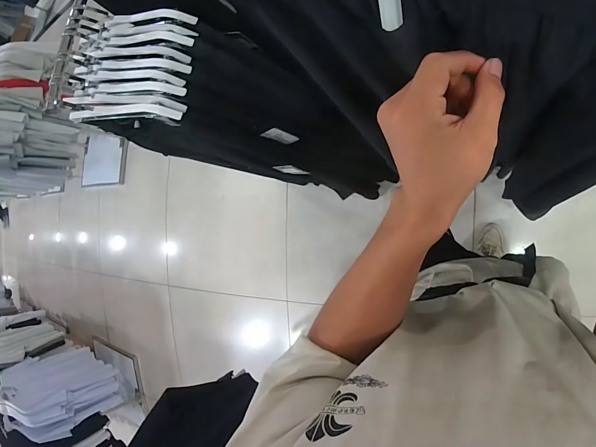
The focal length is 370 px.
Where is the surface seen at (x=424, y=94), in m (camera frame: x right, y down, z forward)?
(0.072, -0.079, 0.201)

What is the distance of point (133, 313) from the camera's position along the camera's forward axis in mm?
2277

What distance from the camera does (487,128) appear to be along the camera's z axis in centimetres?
20.1

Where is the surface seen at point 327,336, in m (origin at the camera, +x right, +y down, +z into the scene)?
(0.025, 0.108, 0.339)

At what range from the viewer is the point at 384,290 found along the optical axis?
291 mm

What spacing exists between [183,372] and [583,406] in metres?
2.169

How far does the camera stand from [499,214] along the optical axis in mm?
1265

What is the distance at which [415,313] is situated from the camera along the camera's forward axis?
15.28 inches

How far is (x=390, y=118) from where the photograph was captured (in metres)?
0.227

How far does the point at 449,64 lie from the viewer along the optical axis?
0.197 metres

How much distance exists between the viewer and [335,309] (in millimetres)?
341

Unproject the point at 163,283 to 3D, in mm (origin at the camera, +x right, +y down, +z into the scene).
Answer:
(-813, 329, 2044)

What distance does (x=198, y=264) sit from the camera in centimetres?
190.1
